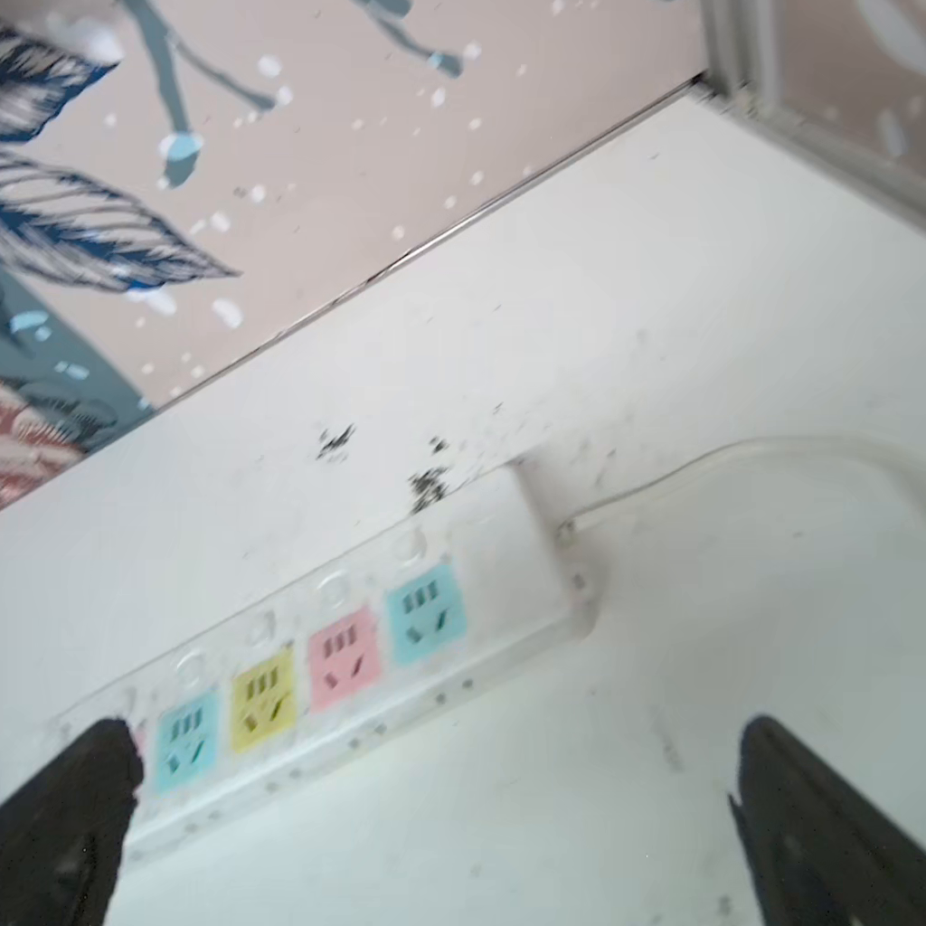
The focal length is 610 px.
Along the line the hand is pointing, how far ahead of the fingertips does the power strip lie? About 13.6 cm
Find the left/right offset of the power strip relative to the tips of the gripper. Left: 0.8 cm
